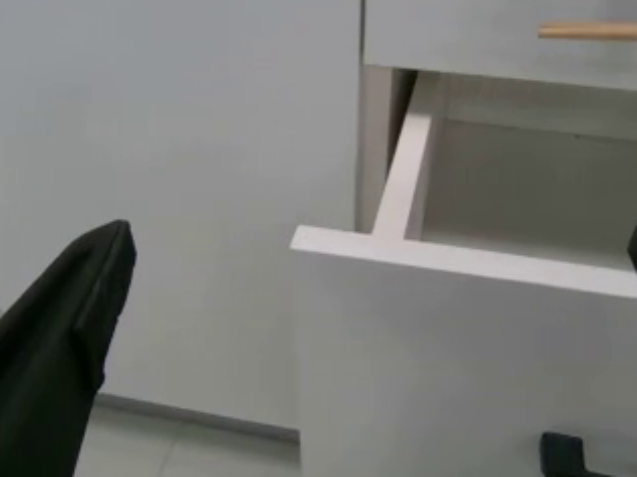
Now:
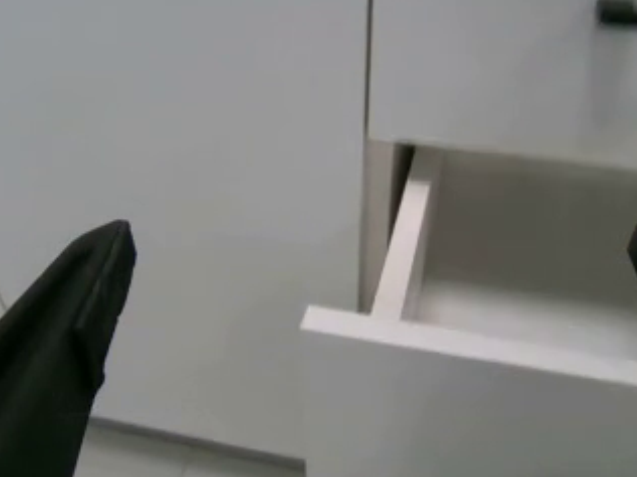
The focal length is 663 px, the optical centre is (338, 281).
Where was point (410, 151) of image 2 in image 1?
[410, 83]
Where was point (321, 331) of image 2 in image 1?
[314, 250]
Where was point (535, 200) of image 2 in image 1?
[541, 153]
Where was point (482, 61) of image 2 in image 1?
out of view
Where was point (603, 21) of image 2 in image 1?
out of view
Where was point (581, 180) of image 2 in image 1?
[589, 132]
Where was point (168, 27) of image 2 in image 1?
out of view
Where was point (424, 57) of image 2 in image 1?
out of view
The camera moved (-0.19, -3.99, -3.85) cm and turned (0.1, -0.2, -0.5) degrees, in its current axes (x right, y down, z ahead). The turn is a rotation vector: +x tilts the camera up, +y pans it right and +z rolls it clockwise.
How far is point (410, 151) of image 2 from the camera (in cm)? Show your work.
Match in image 1: (410, 83)
Lens distortion: small
Without the rotation = (410, 83) rotated by (-0.1, 0.2, 0.5) degrees = (414, 85)
Parallax in y = 85 − 151 = -66 px
Pixels from centre = 85 − 281 = -196 px
Depth = (focal length × move down − pixels from centre × move ahead) ÷ parallax = (663 × (-3.99) − (-196) × (-3.85)) ÷ (-66) = (-2645.37 − 754.6) ÷ (-66) = -3399.97 ÷ (-66) = 51.5 cm
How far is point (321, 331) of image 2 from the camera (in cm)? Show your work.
Match in image 1: (314, 250)
Lens distortion: small
Without the rotation = (314, 250) rotated by (-0.1, 0.2, 0.5) degrees = (317, 251)
Parallax in y = 251 − 331 = -80 px
Pixels from centre = 251 − 281 = -30 px
Depth = (focal length × move down − pixels from centre × move ahead) ÷ parallax = (663 × (-3.99) − (-30) × (-3.85)) ÷ (-80) = (-2645.37 − 115.5) ÷ (-80) = -2760.87 ÷ (-80) = 34.5 cm
